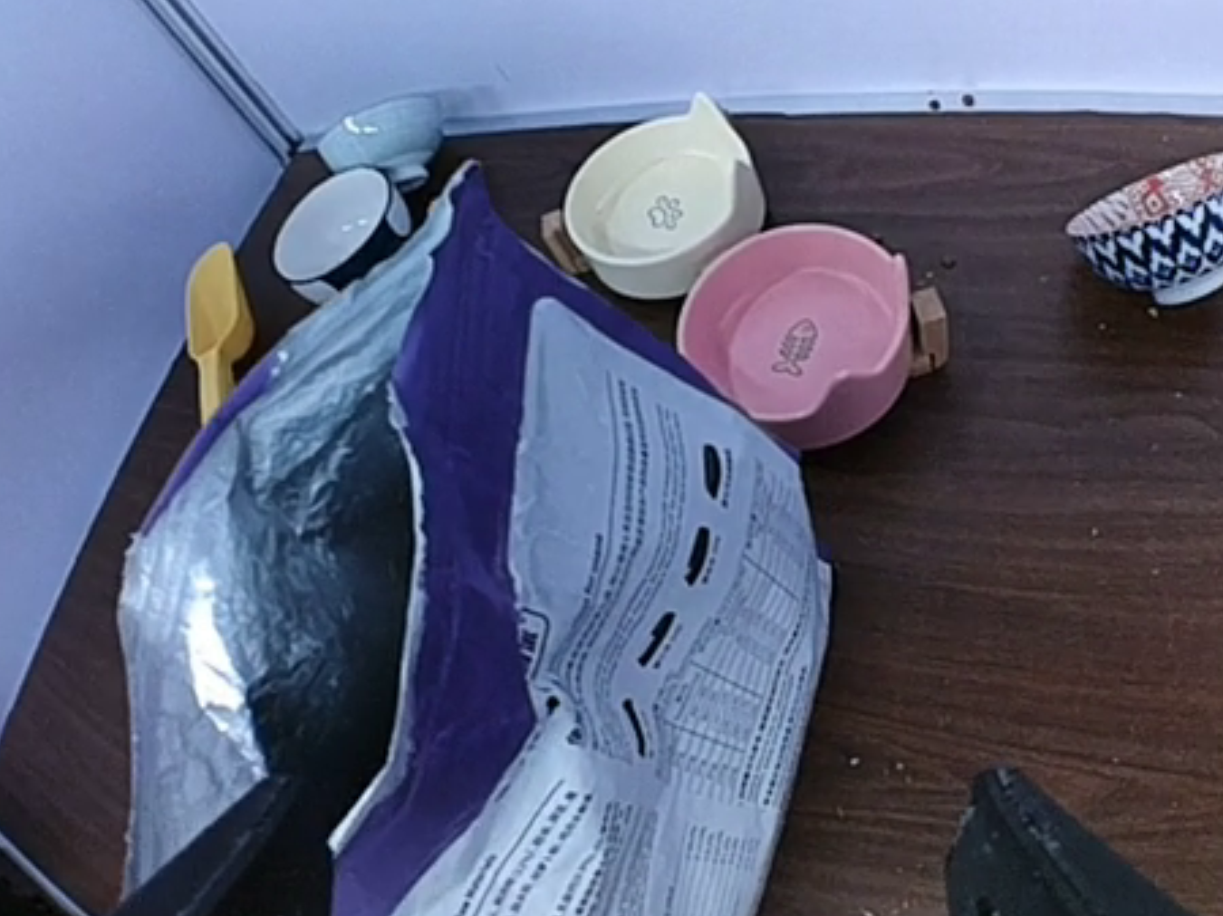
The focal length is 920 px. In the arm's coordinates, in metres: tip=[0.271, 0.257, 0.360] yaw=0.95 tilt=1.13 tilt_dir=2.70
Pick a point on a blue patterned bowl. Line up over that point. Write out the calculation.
Blue patterned bowl: pixel (1167, 235)
Spot straight below the gripper: (922, 907)
Error right in the image ≈ 0.181 m
Error up in the image ≈ 0.266 m
Image right, in the arm's axes = (cos(yaw), sin(yaw)) = (cos(0.95), sin(0.95)) = (0.582, 0.813)
Image up, in the arm's axes = (-sin(yaw), cos(yaw)) = (-0.813, 0.582)
Move = error right × image right + error up × image up = 0.181 × (0.582, 0.813) + 0.266 × (-0.813, 0.582) = (-0.111, 0.302) m
Target = tip + move = (0.271, 0.257) + (-0.111, 0.302) = (0.160, 0.559) m
Distance to move = √((-0.111)² + 0.302²) = 0.322 m
Lined up before moving (within 0.02 m)? 0.322 ≥ 0.02, so no
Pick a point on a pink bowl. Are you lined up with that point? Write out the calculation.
Pink bowl: pixel (800, 316)
Spot straight below the gripper: (922, 907)
Error right in the image ≈ -0.017 m
Error up in the image ≈ 0.319 m
Image right, in the arm's axes = (cos(yaw), sin(yaw)) = (cos(0.95), sin(0.95)) = (0.582, 0.813)
Image up, in the arm's axes = (-sin(yaw), cos(yaw)) = (-0.813, 0.582)
Move = error right × image right + error up × image up = -0.017 × (0.582, 0.813) + 0.319 × (-0.813, 0.582) = (-0.269, 0.172) m
Target = tip + move = (0.271, 0.257) + (-0.269, 0.172) = (0.002, 0.429) m
Distance to move = √((-0.269)² + 0.172²) = 0.319 m
Lined up (within 0.02 m)? 0.319 ≥ 0.02, so no
